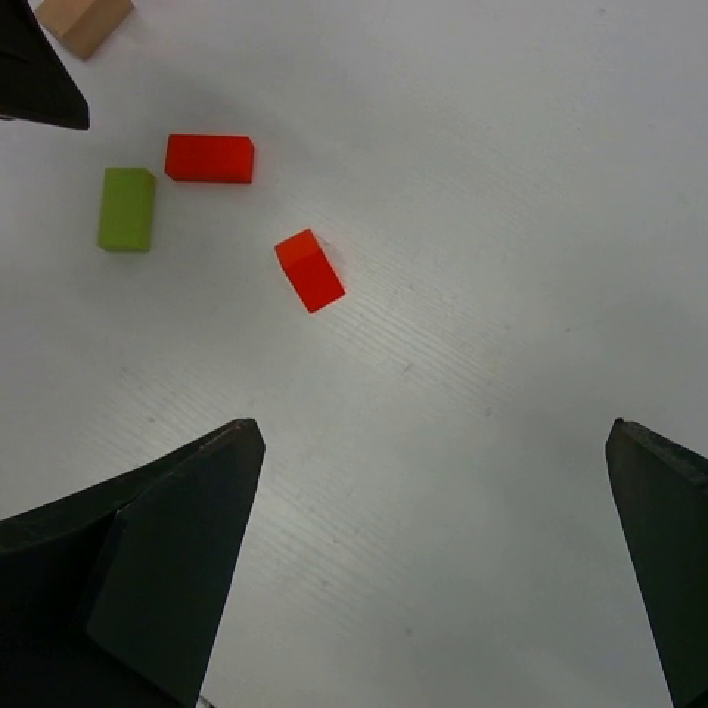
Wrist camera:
In the camera image, which side of the lime green block @ (x=126, y=199), right or left, is the one farther from the gripper?
Answer: left
If the photo is trimmed a little at a time from the bottom, which of the red block @ (x=196, y=158) or the tan block @ (x=75, y=28) gets cut off first?
Answer: the red block
From the camera's view, which side of the gripper, left or right, is the same side the lime green block @ (x=126, y=199) is on?
Answer: left
With zero at the image's left edge, would a horizontal ruler reading at the tan block @ (x=75, y=28) exceed one at the red block @ (x=196, y=158)?
Answer: no
Cutting away the image from the top down, is the tan block @ (x=75, y=28) gone before the red block @ (x=196, y=158)?
Answer: yes
Which direction, left or right in the image, do you nudge the red block @ (x=196, y=158) to move it nearer the tan block @ (x=75, y=28)?
Answer: left
